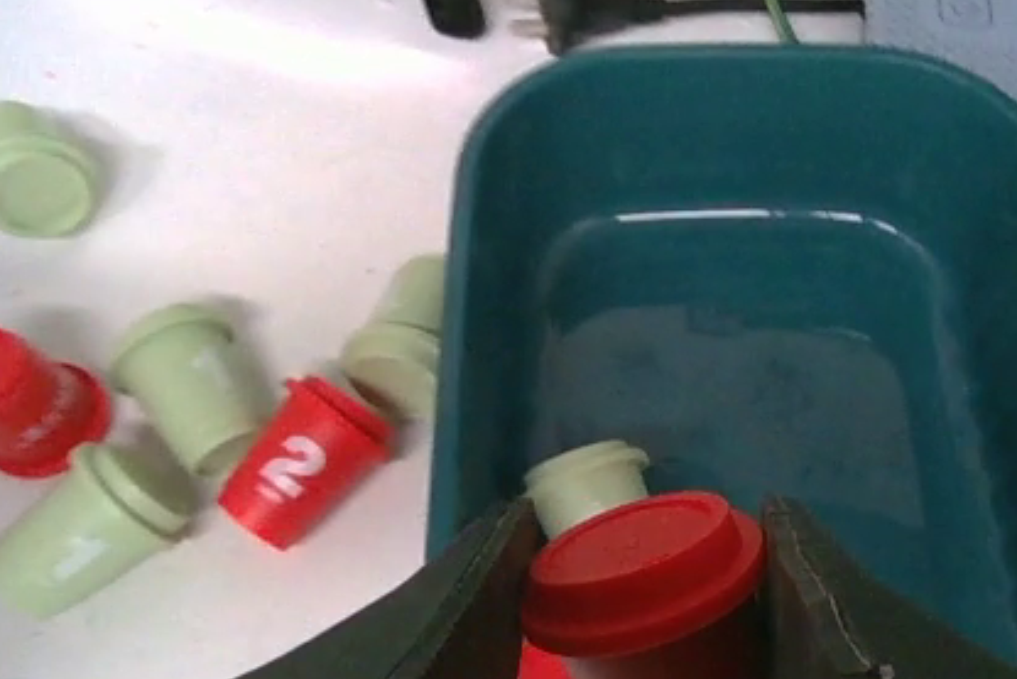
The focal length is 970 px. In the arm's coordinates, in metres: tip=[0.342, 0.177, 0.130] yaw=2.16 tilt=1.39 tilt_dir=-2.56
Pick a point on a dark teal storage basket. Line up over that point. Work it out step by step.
Dark teal storage basket: at (790, 270)
Where the gripper would land: (610, 529)
Error right in the image: about 0.053 m
Error up in the image: about 0.138 m
Image right, in the arm's axes = (cos(yaw), sin(yaw)) = (cos(2.16), sin(2.16)) = (-0.556, 0.831)
Image up, in the arm's axes = (-sin(yaw), cos(yaw)) = (-0.831, -0.556)
Move = error right * image right + error up * image up = 0.053 * (-0.556, 0.831) + 0.138 * (-0.831, -0.556) = (-0.144, -0.033) m
Target = tip + move = (0.342, 0.177) + (-0.144, -0.033) = (0.198, 0.144) m
Length of the move = sqrt((-0.144)^2 + (-0.033)^2) = 0.148 m
Lined up before the move (within 0.02 m)? 0.148 >= 0.02, so no
